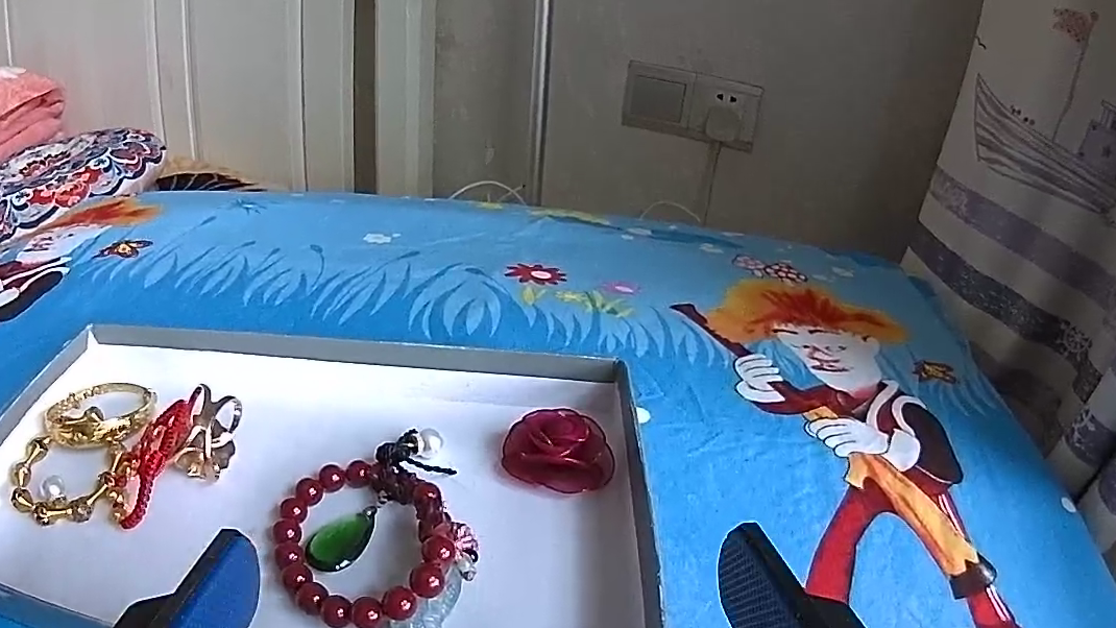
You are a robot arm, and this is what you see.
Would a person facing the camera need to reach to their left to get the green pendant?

no

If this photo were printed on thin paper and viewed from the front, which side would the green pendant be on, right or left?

left

